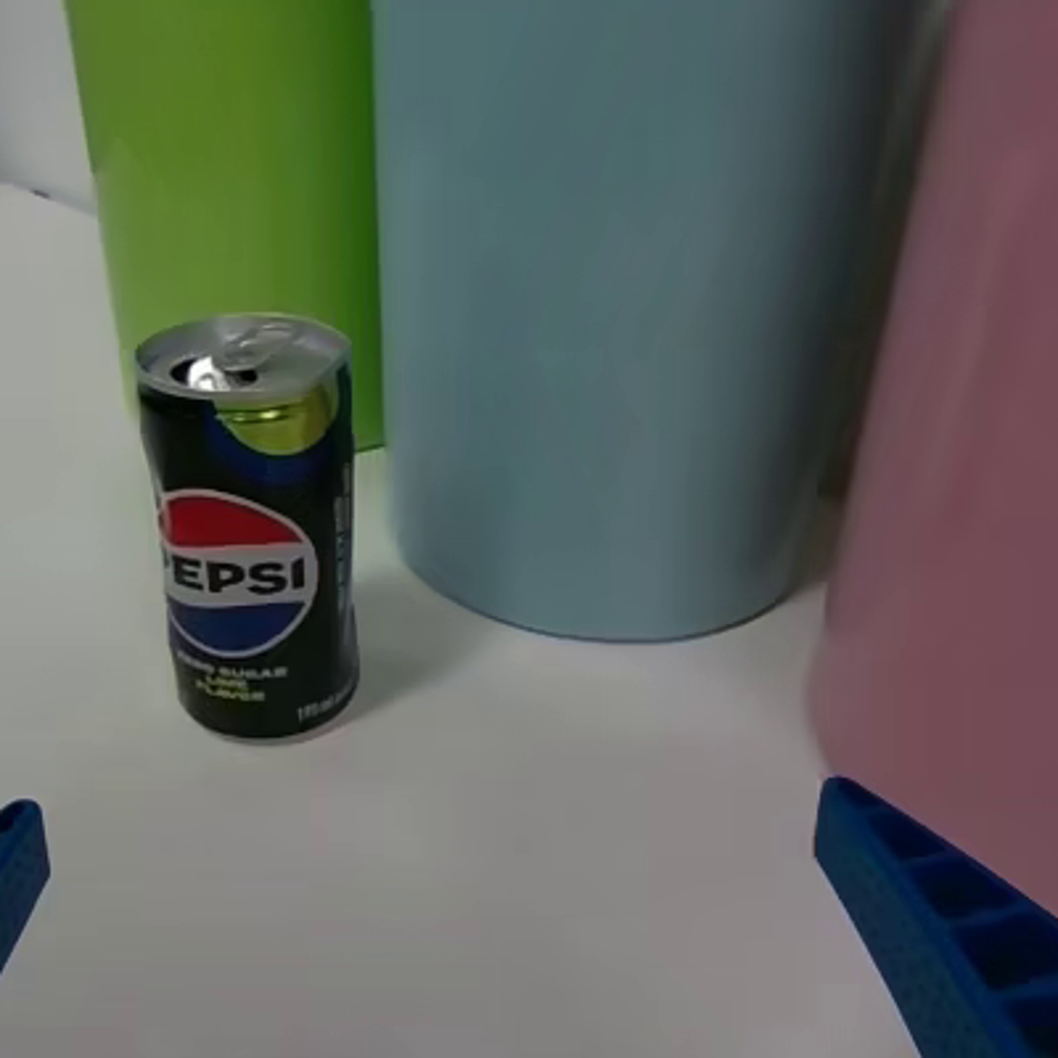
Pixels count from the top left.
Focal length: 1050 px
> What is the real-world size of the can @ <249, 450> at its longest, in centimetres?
11.1 centimetres
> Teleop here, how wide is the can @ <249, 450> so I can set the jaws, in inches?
1.9 inches
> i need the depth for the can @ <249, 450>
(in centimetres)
23.7 centimetres
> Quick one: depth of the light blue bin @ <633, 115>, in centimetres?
24.0 centimetres
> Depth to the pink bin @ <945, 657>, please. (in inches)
8.9 inches
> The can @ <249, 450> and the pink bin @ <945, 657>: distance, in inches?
6.3 inches
